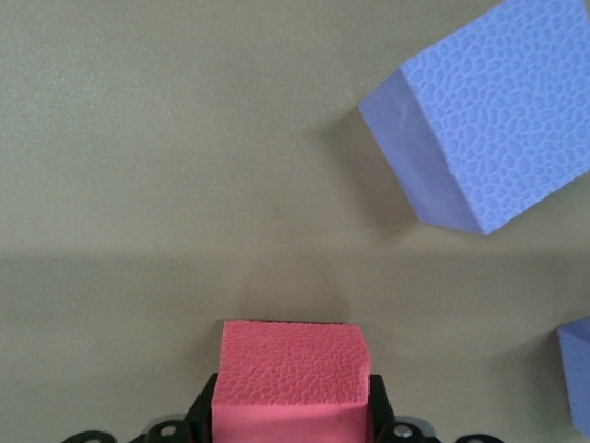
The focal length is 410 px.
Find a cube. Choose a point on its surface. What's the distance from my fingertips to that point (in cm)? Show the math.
Where the fingertips would meet: at (295, 410), depth ≈ 16.4 cm
Cube: at (501, 112), depth ≈ 12.2 cm
Ahead = object depth - fingertip depth = 12.2 - 16.4 = -4.2 cm
Right of the fingertips ≈ 6.4 cm
Down from the fingertips ≈ -10.5 cm
Distance = sqrt(ahead^2 + right^2 + down^2) = sqrt((-4.2)^2 + 6.4^2 + (-10.5)^2) = 13.0 cm
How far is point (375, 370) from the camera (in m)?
0.20
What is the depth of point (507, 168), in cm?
12.5
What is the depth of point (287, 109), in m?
0.17
